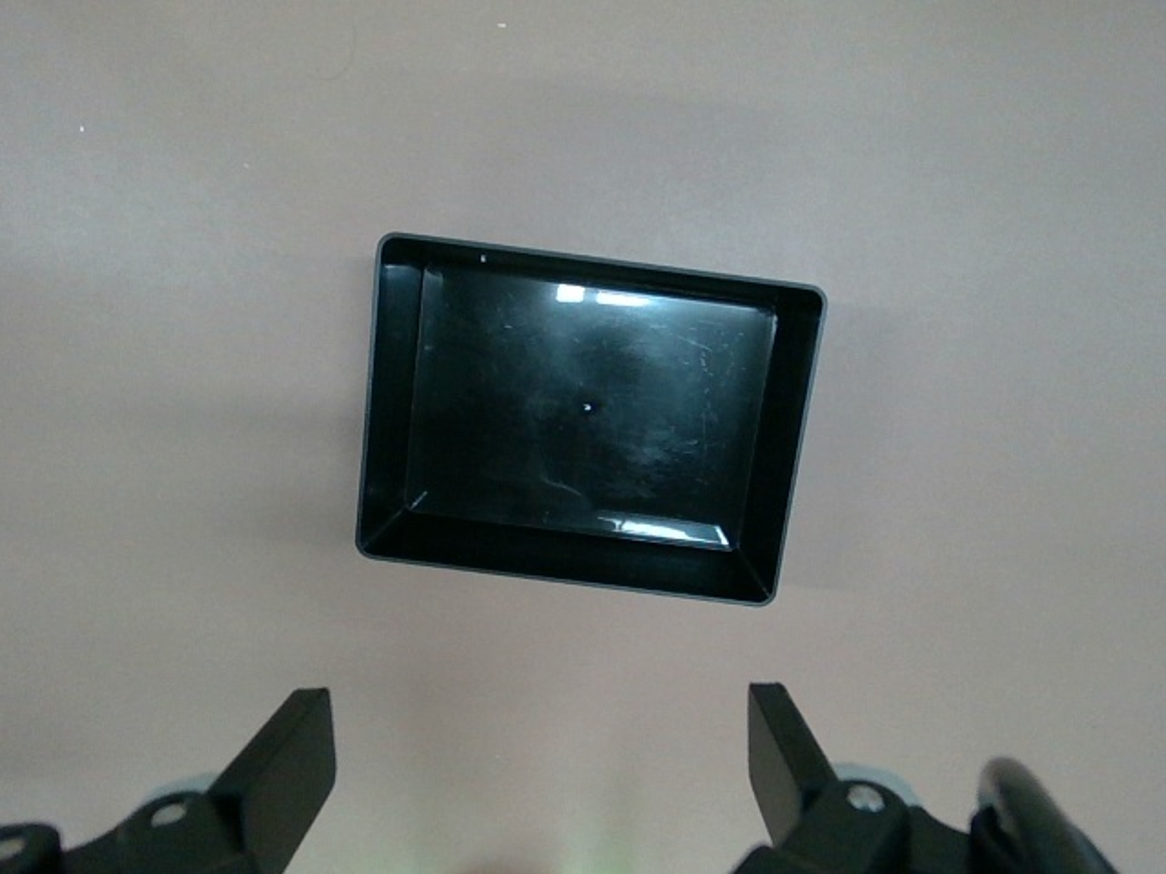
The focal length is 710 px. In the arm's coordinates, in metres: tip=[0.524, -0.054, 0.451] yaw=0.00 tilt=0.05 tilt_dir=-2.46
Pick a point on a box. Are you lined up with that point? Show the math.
Box: pixel (392, 403)
Spot straight below the gripper: (592, 429)
Offset right in the image: about -0.157 m
Offset up in the image: about 0.030 m
Image right, in the arm's axes = (cos(yaw), sin(yaw)) = (cos(0.00), sin(0.00)) = (1.000, 0.000)
Image up, in the arm's axes = (-sin(yaw), cos(yaw)) = (0.000, 1.000)
Move = offset right * image right + offset up * image up = -0.157 * (1.000, 0.000) + 0.030 * (0.000, 1.000) = (-0.157, 0.030) m
New position = tip + move = (0.524, -0.054) + (-0.157, 0.030) = (0.367, -0.024) m
Length of the move = sqrt((-0.157)^2 + 0.030^2) = 0.160 m
Lined up (within 0.02 m)? 0.160 >= 0.02, so no
